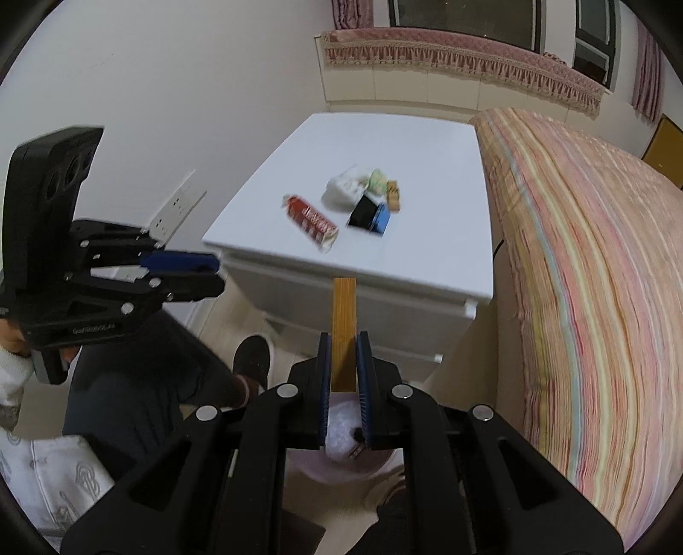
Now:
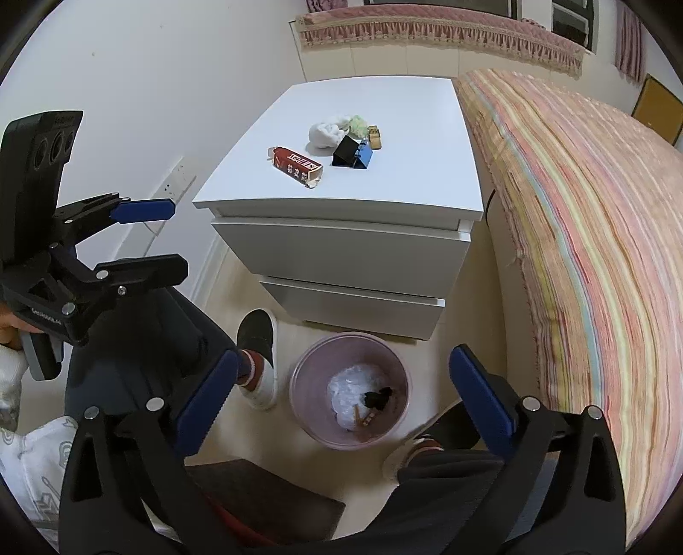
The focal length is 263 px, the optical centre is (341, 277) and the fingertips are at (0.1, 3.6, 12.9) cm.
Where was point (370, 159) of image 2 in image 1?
[387, 224]
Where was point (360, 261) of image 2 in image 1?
[365, 320]
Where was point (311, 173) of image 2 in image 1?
[326, 237]
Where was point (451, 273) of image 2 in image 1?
[452, 339]
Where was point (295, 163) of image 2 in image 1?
[311, 221]
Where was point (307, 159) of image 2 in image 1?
[323, 218]
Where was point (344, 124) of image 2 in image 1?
[363, 179]
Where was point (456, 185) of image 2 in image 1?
[470, 262]
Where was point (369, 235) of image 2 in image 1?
[378, 301]
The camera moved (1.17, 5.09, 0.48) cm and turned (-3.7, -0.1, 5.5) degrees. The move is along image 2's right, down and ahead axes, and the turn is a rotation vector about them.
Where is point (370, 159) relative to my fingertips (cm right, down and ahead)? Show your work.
Same point in image 1: (387, 224)
Lens distortion: too large to triangulate
Estimated depth ≈ 26.6 cm
Right of the camera ≈ 3.2 cm
Down from the camera ≈ -13.0 cm
Offset = (right, down, depth) − fingertips = (3.2, -13.0, 26.6) − (0.1, 3.6, 12.9) = (3.1, -16.6, 13.7) cm
Is that point where the fingertips would close? no
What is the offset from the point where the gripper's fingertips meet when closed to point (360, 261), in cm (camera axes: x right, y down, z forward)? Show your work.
Same point in image 1: (365, 320)
Lens distortion: small
Without the rotation = (365, 320) rotated by (3.7, 0.1, -5.5) degrees = (368, 300)
Parallax in y = 300 − 261 = 39 px
Pixels from centre = 300 − 277 = 23 px
Depth = (focal length × move down − pixels from centre × move ahead) / parallax = (263 × 5.09 − 23 × 0.48) / 39 = (1338.67 − 11.04) / 39 = 1327.63 / 39 = 34.0 cm
Right of the camera = (x − centre x) × depth / focal length = (360 − 341) × 34.0 / 263 = 2.5 cm
Down from the camera = (y − centre y) × depth / focal length = (261 − 277) × 34.0 / 263 = -2.1 cm
Offset = (right, down, depth) − fingertips = (2.5, -2.1, 34.0) − (0.1, 3.6, 12.9) = (2.4, -5.7, 21.1) cm
Is that point where the fingertips would close? no
